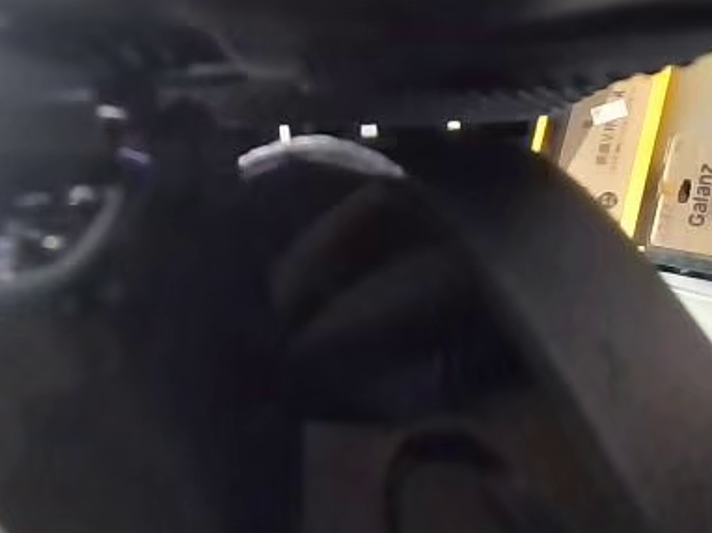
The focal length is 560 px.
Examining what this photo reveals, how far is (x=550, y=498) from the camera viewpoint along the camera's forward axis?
73mm

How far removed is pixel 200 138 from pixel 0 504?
4.4 cm

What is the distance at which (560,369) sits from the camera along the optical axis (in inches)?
2.72

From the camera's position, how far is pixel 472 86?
0.064 m

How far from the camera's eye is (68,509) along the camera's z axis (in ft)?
0.195

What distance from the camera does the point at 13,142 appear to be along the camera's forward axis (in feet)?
0.179

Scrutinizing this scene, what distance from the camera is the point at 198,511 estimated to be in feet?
0.203

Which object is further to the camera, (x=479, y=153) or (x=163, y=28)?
(x=479, y=153)

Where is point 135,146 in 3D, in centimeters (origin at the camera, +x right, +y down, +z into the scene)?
(-2.3, -1.2, 5.6)

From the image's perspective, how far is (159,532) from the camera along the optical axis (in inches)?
2.42

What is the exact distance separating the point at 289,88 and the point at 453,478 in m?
0.055

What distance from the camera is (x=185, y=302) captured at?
6.0 cm

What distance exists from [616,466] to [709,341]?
2.2cm

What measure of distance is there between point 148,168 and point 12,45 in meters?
0.017

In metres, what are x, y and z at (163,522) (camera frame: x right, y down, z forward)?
(-0.021, 0.028, 0.061)

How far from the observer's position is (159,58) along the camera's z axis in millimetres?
55

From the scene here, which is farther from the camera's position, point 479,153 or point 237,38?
point 479,153

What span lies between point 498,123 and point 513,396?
36mm

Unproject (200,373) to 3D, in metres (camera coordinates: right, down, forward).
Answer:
(-0.017, 0.012, 0.061)
